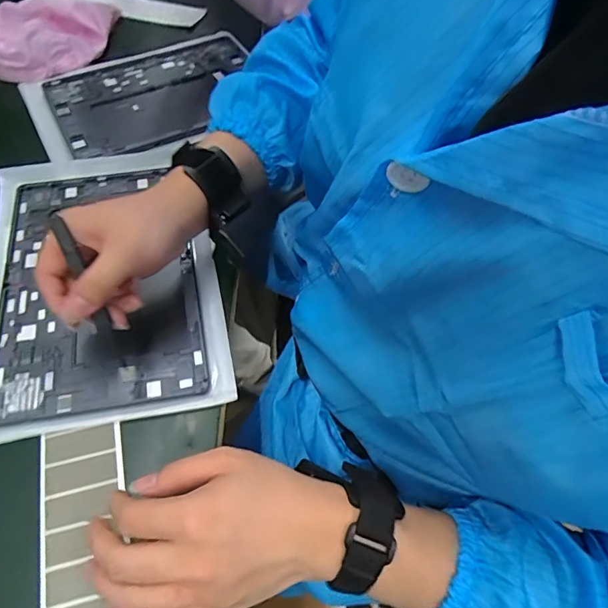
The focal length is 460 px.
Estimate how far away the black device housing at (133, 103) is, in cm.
56.1
